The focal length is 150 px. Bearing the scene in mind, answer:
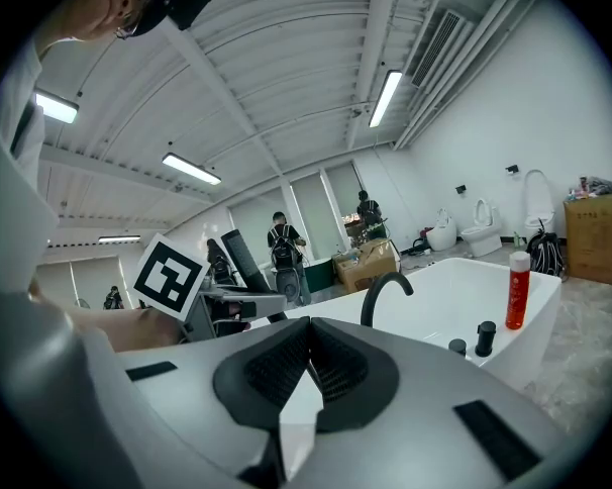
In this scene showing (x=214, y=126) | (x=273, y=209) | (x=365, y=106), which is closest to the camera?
(x=214, y=126)

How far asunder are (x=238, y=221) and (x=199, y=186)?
4.125ft

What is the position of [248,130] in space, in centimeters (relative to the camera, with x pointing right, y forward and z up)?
(-79.6, 174.0, 156.4)

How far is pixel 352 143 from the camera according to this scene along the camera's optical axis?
2.842 m

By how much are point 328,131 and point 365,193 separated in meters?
1.416

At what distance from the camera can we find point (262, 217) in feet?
11.788

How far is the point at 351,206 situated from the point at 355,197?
24.4 centimetres

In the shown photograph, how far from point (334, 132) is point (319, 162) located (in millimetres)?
848

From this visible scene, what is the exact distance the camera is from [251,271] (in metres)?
0.210

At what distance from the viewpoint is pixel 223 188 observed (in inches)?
130.45

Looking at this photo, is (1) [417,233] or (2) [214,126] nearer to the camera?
(2) [214,126]

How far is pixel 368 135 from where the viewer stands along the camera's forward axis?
9.446 ft

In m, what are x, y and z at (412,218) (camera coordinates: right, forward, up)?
(2.481, 3.081, 0.595)

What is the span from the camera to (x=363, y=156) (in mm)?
3232

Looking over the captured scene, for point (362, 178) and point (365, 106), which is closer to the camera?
point (365, 106)

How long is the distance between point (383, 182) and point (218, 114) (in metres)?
3.422

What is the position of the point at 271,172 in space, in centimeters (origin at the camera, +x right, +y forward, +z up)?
(-79.8, 322.3, 164.1)

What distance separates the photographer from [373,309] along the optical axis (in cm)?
26.3

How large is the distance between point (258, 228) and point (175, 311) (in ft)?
12.069

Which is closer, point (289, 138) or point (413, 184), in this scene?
point (289, 138)

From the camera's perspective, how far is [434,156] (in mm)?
2315

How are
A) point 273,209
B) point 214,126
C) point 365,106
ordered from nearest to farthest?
1. point 214,126
2. point 365,106
3. point 273,209

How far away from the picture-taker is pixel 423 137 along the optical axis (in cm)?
238.3
